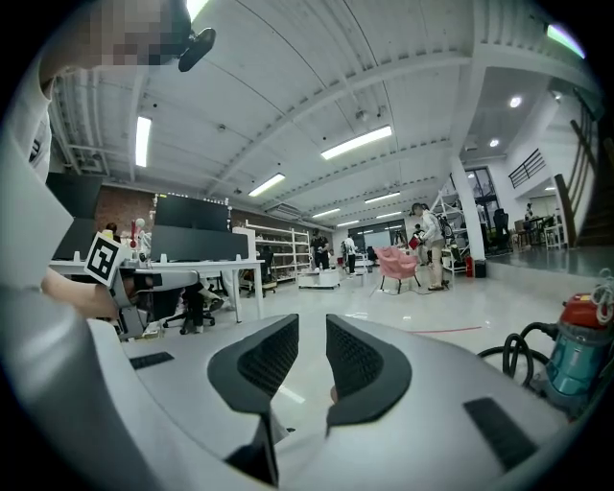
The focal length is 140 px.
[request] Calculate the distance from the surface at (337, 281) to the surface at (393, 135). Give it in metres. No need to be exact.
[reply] 3.44m.
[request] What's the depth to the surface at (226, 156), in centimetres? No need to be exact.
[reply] 250cm.
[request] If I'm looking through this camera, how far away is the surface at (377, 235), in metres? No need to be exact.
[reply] 5.37m.
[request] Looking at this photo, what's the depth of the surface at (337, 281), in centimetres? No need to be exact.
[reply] 348cm.
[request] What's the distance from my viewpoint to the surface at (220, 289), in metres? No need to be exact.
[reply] 3.15m.
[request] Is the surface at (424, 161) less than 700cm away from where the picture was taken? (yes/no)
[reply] Yes.
